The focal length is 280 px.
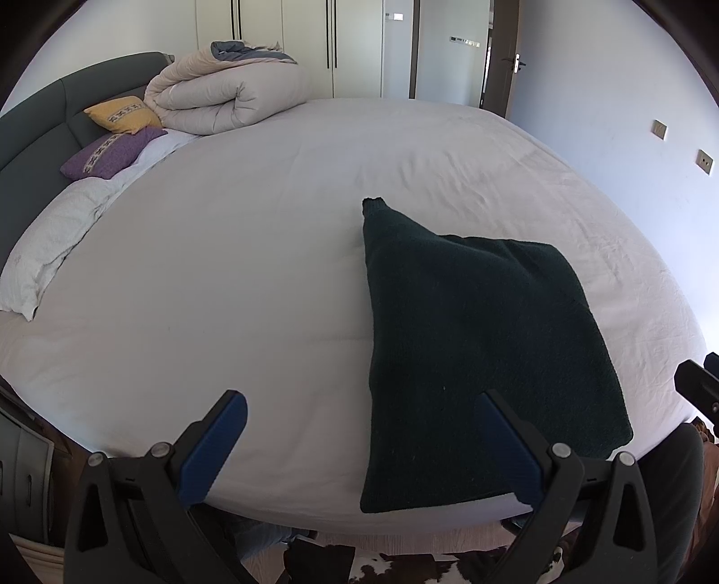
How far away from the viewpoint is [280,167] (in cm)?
48.0

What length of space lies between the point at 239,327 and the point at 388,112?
918mm

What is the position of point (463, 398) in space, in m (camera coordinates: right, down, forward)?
(0.072, 0.062, 0.167)

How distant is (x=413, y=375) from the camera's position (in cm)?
18.1

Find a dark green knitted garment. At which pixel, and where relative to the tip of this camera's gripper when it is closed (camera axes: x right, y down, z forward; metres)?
(476, 342), offset (0.090, -0.008, 0.061)

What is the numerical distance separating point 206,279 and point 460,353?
28.4 centimetres

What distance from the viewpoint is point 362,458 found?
0.567 feet

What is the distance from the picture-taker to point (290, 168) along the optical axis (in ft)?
1.549

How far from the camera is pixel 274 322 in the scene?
251 millimetres

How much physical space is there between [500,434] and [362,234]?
11.16 inches

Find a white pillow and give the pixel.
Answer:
(49, 243)

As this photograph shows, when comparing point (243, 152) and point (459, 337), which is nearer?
point (459, 337)

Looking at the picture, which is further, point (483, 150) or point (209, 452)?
point (483, 150)

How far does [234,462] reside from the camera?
0.549 feet

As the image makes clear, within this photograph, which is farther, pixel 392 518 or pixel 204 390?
pixel 204 390

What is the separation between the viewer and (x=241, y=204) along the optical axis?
1.299ft

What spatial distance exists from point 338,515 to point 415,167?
0.521 m

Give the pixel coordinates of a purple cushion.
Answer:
(110, 151)

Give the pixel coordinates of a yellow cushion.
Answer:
(123, 115)

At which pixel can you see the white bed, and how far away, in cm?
[251, 252], 31.8 cm

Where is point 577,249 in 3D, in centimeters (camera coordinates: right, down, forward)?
(33.1, -8.5, 30.6)

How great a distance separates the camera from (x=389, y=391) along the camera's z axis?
0.596ft

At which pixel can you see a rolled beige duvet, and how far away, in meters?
(229, 101), 0.757 meters
